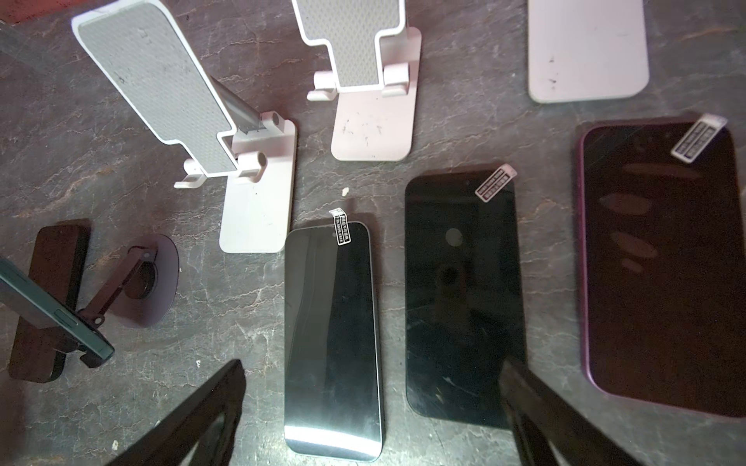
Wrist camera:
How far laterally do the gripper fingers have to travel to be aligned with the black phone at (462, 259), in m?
0.064 meters to the right.
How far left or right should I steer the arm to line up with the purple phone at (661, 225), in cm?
16.6 centimeters to the right.
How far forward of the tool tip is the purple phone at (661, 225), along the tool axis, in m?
Around 0.067 meters.
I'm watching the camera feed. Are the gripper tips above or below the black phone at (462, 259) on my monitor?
Below.
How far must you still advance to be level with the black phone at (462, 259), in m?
Around 0.082 meters.
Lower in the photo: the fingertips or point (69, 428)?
Point (69, 428).
